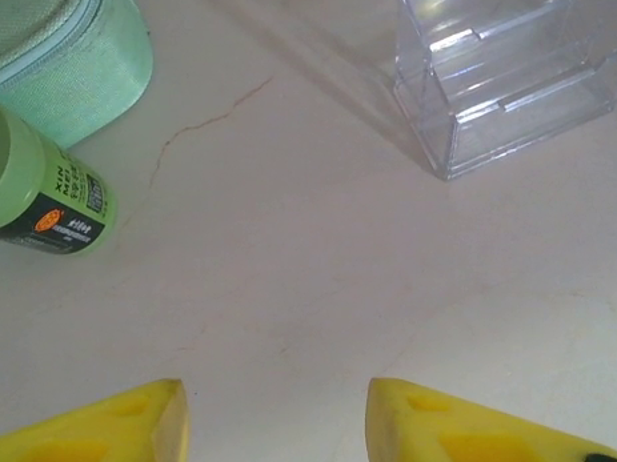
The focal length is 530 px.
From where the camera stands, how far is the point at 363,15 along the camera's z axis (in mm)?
300

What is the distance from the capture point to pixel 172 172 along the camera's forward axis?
0.928 ft

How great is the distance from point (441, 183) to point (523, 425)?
0.220 metres

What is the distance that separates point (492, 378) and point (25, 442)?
0.794 feet

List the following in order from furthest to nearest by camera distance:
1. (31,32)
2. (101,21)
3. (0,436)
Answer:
1. (0,436)
2. (101,21)
3. (31,32)

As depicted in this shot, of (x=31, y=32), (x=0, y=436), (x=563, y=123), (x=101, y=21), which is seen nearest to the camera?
(x=31, y=32)

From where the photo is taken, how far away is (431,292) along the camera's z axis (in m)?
0.275

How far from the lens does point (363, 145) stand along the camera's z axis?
287 mm

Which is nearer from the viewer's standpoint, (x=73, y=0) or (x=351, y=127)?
(x=73, y=0)

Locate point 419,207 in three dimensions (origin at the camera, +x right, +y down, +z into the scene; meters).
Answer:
(0.058, -0.013, 0.282)

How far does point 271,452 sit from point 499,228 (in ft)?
0.533

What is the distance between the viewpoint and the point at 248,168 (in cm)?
28.4

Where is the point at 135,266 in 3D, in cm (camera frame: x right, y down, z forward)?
(-9.3, 1.9, 27.4)

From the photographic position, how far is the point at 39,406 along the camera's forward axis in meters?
0.261

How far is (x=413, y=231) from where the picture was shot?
280 millimetres

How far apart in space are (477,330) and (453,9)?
0.588 feet

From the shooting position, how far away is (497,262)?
27.8 cm

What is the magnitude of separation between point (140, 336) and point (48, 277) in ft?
0.197

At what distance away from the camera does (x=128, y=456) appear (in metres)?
0.065

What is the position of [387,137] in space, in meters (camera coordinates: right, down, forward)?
(0.042, -0.051, 0.288)

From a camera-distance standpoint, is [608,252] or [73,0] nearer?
[73,0]

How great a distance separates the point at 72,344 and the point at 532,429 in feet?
0.817
